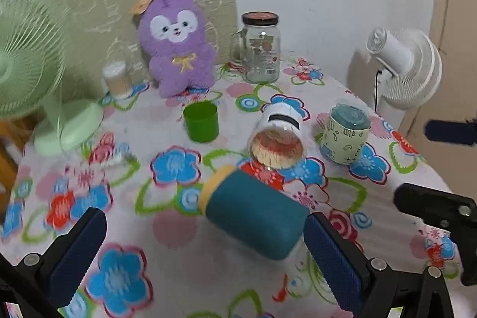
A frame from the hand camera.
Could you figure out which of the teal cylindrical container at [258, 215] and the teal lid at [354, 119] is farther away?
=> The teal lid.
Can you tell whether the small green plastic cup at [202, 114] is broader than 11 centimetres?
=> No.
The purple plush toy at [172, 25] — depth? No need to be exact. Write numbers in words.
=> Forty-one centimetres.
